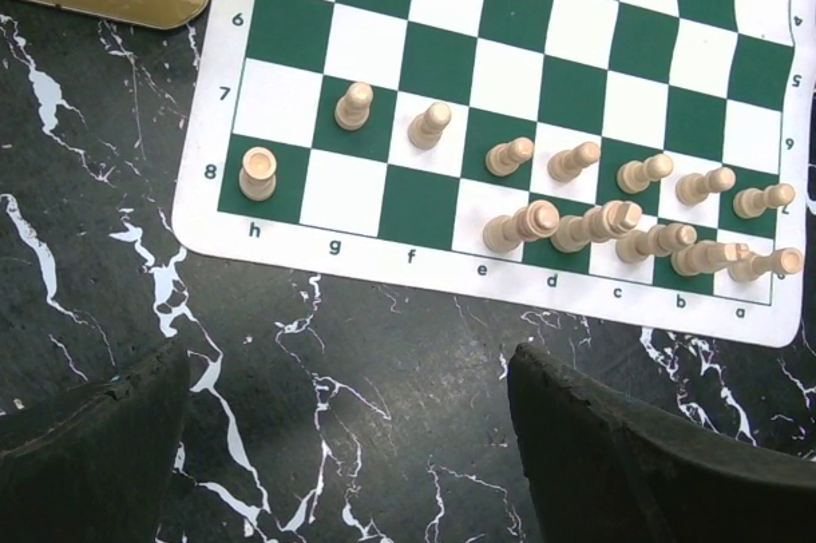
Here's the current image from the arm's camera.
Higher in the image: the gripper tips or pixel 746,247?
pixel 746,247
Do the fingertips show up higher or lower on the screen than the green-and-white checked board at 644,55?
lower
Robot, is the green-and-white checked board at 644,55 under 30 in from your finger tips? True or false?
true
